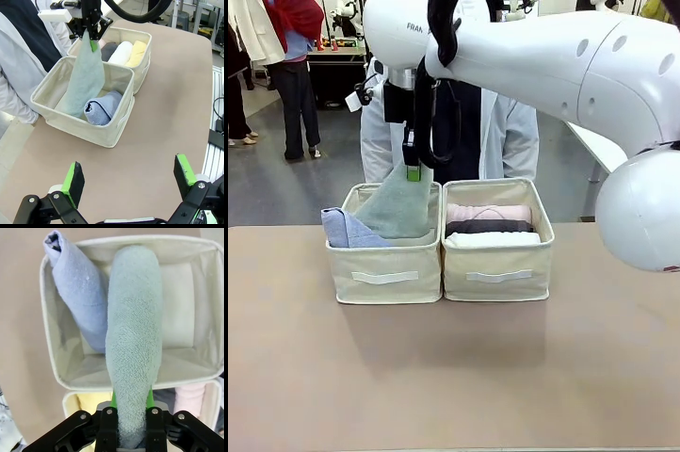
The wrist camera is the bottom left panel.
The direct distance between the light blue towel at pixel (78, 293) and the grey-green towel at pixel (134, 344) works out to 132 mm.
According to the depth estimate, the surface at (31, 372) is 419 mm from the camera.
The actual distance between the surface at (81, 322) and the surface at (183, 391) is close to 241 mm.
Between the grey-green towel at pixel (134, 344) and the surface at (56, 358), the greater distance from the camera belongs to the surface at (56, 358).
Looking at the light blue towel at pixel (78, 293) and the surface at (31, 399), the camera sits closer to the light blue towel at pixel (78, 293).
